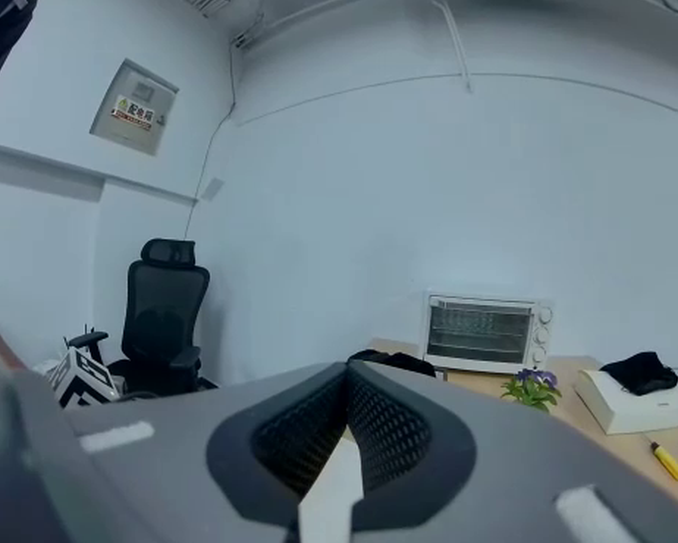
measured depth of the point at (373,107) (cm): 100.4
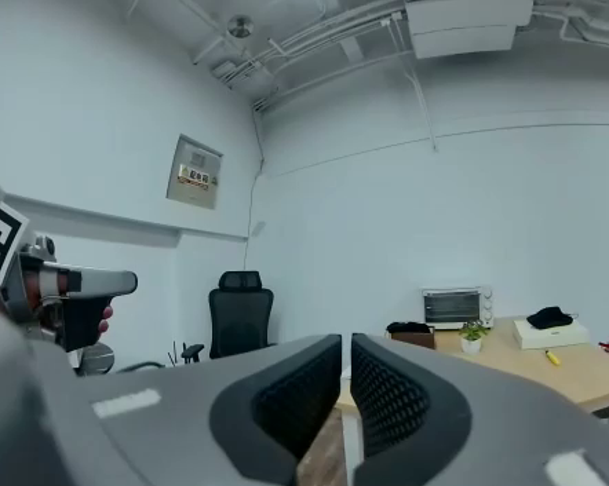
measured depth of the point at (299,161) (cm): 195.8
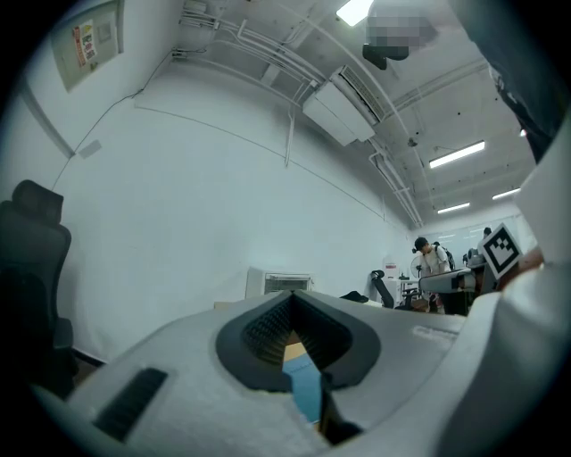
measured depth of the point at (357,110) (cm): 122.3
